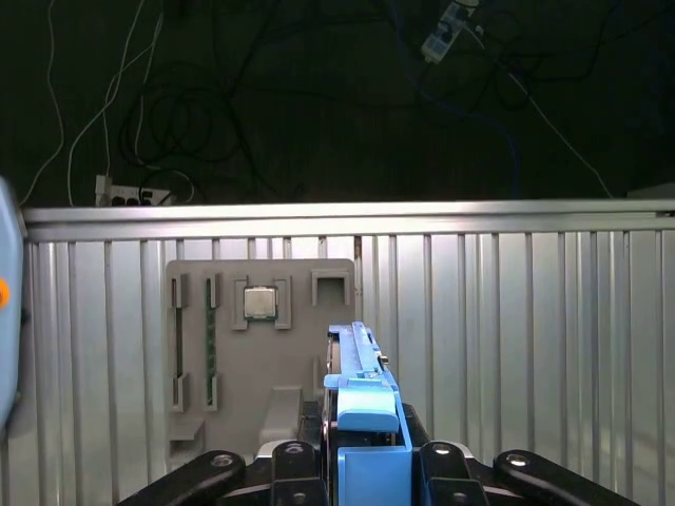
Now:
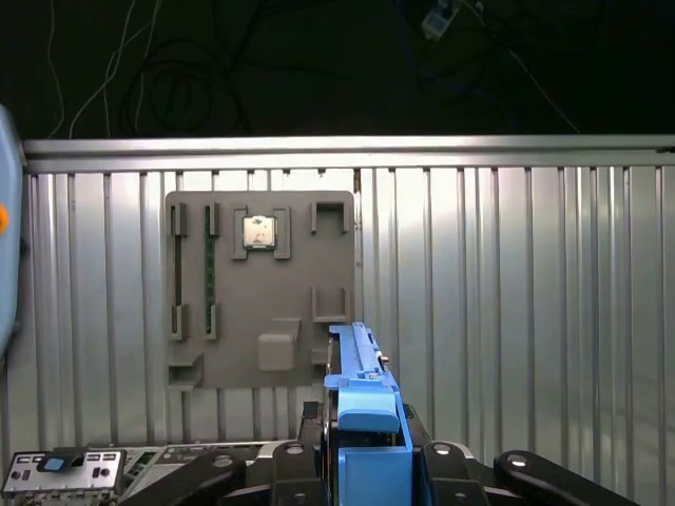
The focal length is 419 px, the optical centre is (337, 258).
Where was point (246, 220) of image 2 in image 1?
[247, 291]
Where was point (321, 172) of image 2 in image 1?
[321, 239]
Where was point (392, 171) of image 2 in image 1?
[393, 237]
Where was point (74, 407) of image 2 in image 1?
[75, 475]
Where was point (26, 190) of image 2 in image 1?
[27, 259]
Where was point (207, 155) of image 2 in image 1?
[207, 222]
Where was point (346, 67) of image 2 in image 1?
[346, 91]
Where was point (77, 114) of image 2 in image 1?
[77, 138]
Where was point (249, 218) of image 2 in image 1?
[250, 289]
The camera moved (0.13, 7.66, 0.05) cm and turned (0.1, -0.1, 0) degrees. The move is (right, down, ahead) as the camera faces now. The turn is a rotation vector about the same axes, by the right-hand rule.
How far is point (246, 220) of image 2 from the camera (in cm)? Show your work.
Match in image 1: (247, 291)
Lens distortion: small
Without the rotation = (247, 291) rotated by (-0.1, 0.1, 0) degrees = (248, 292)
Parallax in y = 292 − 220 = 72 px
Pixels from centre = 292 − 258 = 34 px
Depth = (focal length × move down − pixels from centre × move ahead) / parallax = (419 × 7.66 − 34 × 0.05) / 72 = (3209.54 − 1.7) / 72 = 3207.84 / 72 = 44.6 cm
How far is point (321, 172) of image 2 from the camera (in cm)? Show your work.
Match in image 1: (321, 239)
Lens distortion: small
Without the rotation = (321, 239) rotated by (-0.1, 0.1, 0) degrees = (322, 240)
Parallax in y = 240 − 172 = 68 px
Pixels from centre = 240 − 258 = -18 px
Depth = (focal length × move down − pixels from centre × move ahead) / parallax = (419 × 7.66 − (-18) × 0.05) / 68 = (3209.54 − (-0.9)) / 68 = 3210.44 / 68 = 47.2 cm
